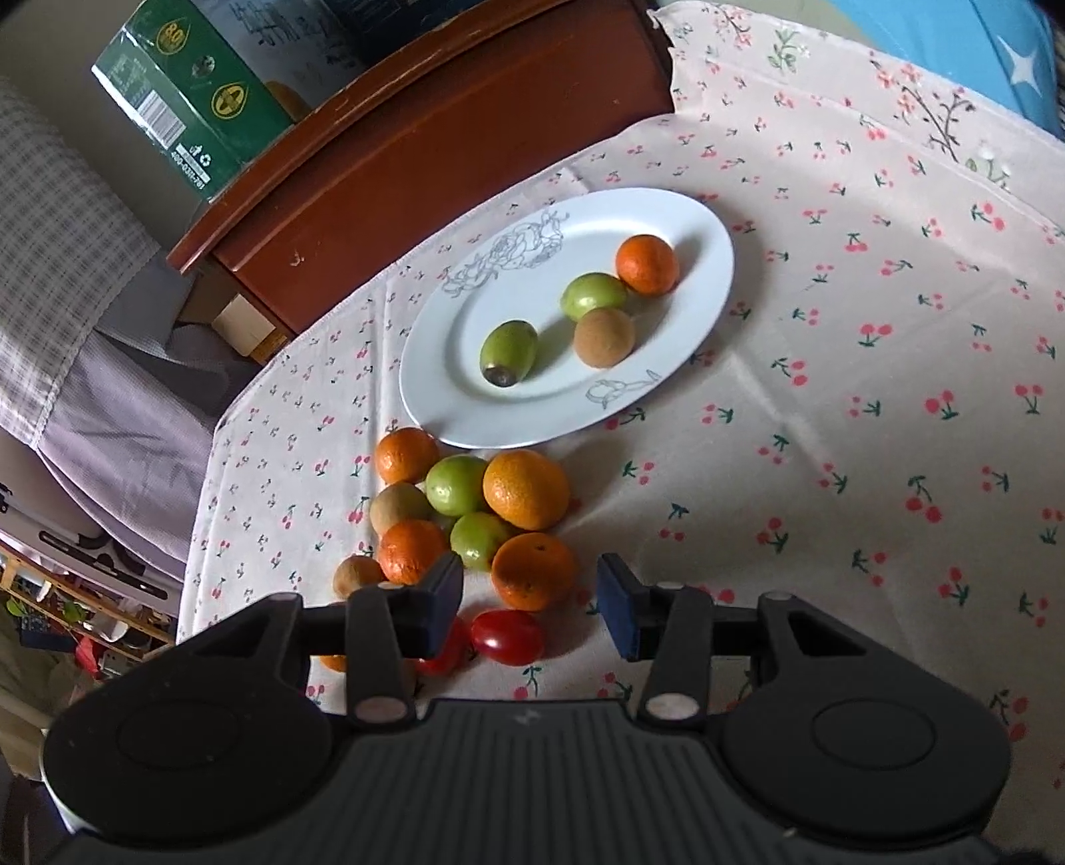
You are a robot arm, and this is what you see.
The vertical direction in the picture that takes the green fruit at pixel (x=452, y=482) to the white plate at pixel (x=519, y=275) is up.
The white plate at pixel (x=519, y=275) is the target; the vertical direction the orange at pixel (x=526, y=488) needs to travel in the image is up.
Pushing the white plate at pixel (x=519, y=275) to the orange at pixel (x=526, y=488) moves it, in depth from the camera, closer
toward the green fruit at pixel (x=452, y=482), the camera-relative depth direction for the white plate at pixel (x=519, y=275): closer
Looking at the image, the brown fruit at pixel (x=604, y=335) is positioned relative to the orange at pixel (x=526, y=488) in this vertical direction: up.
Relative to the brown fruit at pixel (x=604, y=335), the white plate at pixel (x=519, y=275) in camera depth is farther.
